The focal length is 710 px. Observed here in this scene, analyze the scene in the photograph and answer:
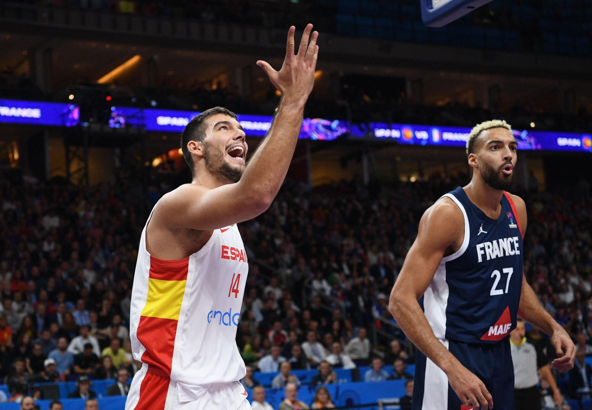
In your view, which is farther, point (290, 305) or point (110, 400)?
point (290, 305)

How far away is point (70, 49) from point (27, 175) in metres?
7.22

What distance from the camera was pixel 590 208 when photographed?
27703 millimetres

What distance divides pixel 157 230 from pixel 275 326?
1096 cm

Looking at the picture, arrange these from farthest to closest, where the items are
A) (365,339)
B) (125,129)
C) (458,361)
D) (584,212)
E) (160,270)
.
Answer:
(584,212) > (125,129) > (365,339) > (458,361) > (160,270)

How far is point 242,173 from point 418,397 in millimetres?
2085

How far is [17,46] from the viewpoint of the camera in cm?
2580

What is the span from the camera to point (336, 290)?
57.0ft

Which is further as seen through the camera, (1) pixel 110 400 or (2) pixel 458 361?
(1) pixel 110 400

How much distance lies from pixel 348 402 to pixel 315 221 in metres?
10.7

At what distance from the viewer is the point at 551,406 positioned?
38.5 ft

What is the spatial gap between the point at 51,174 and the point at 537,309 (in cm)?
2344

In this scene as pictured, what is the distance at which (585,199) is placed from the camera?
1145 inches

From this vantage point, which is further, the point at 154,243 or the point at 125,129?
the point at 125,129

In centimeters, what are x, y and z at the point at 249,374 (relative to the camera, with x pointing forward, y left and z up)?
(1116, 73, -267)

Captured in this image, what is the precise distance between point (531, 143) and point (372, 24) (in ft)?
28.4

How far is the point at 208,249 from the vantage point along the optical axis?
10.5 feet

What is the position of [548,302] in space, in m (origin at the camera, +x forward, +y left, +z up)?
(18.75, -6.72, -2.59)

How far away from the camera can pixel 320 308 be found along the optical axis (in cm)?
1611

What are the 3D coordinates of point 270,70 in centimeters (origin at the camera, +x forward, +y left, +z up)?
(284, 10, 54)

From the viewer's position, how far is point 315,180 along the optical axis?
3139cm

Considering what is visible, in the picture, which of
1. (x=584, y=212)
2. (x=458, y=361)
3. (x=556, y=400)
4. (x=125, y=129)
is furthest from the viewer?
(x=584, y=212)

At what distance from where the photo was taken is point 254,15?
2695cm
